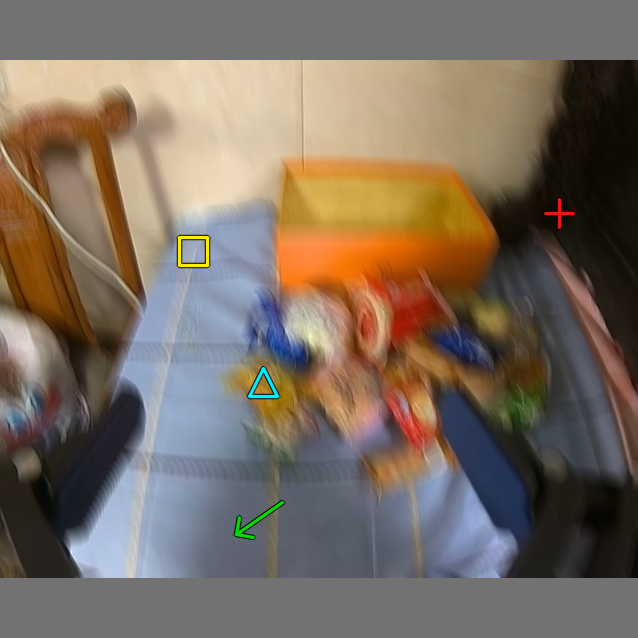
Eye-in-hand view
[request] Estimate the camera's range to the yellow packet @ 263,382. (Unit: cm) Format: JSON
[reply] {"answer_cm": 41}
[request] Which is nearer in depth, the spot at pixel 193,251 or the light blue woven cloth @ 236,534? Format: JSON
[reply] {"answer": "light blue woven cloth @ 236,534"}
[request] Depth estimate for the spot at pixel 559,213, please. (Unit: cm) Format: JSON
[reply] {"answer_cm": 59}
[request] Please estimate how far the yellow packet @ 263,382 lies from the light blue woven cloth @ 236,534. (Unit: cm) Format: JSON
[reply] {"answer_cm": 18}
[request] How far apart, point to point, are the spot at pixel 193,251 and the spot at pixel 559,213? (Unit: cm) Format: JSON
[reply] {"answer_cm": 72}
